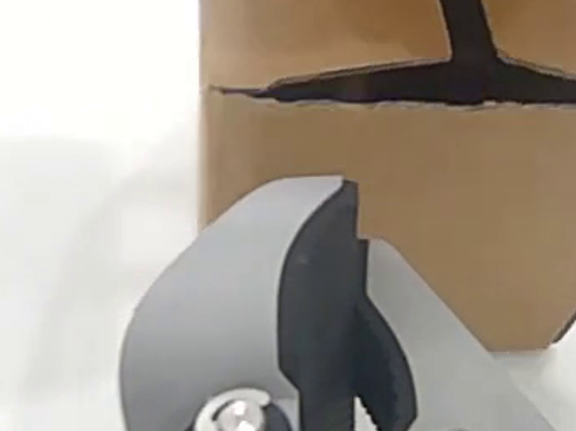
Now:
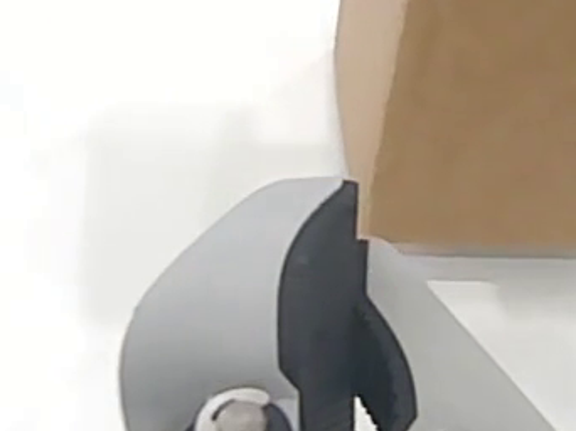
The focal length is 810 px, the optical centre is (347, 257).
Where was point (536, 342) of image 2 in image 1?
hidden
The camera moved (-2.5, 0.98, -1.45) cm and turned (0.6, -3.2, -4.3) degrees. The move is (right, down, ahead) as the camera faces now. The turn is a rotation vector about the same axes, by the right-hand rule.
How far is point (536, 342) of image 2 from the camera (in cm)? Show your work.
In image 1: hidden, so can't triangulate
Depth ≈ 20.1 cm
